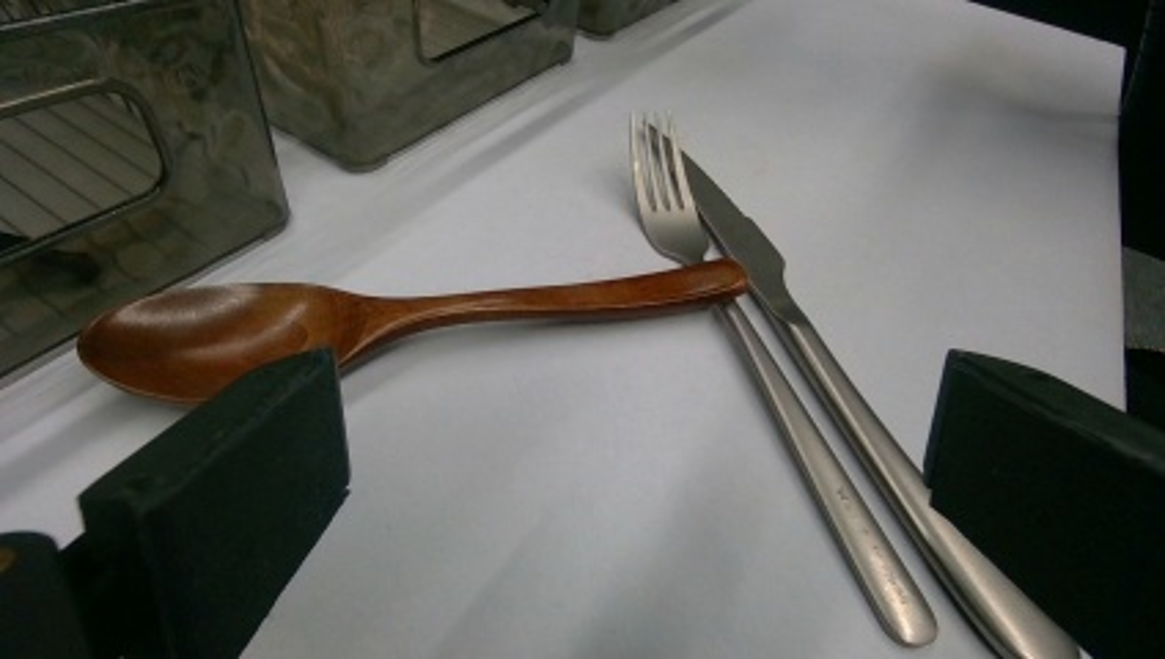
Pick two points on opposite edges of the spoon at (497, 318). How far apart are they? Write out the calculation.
True span ≈ 17.8 cm
Edge pixels: (81, 355), (730, 298)
Span in the image = √((730 − 81)² + (355 − 298)²) = 651 px
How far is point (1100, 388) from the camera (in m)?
0.200
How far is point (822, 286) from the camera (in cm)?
21.8
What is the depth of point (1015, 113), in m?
0.335
